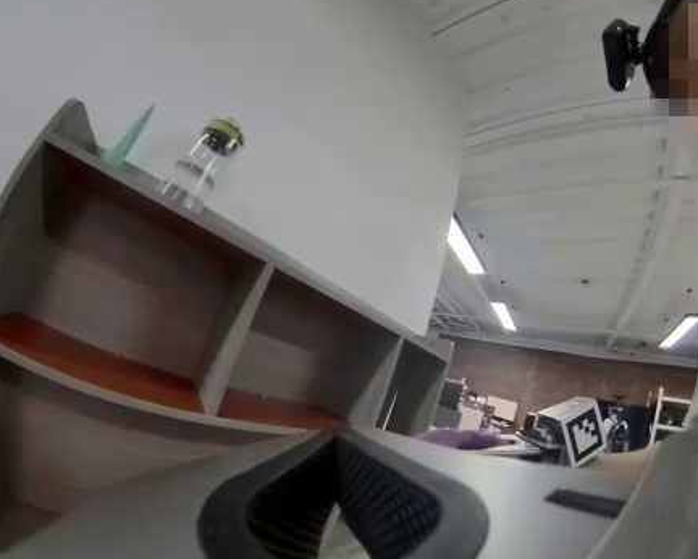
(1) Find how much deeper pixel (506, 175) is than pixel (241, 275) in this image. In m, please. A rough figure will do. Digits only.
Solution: 1.53
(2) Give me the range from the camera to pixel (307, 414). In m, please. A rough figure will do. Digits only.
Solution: 0.41
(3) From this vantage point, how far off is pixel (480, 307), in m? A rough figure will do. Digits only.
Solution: 4.58
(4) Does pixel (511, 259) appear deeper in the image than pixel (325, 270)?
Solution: Yep.
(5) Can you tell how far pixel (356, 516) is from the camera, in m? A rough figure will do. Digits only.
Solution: 0.07
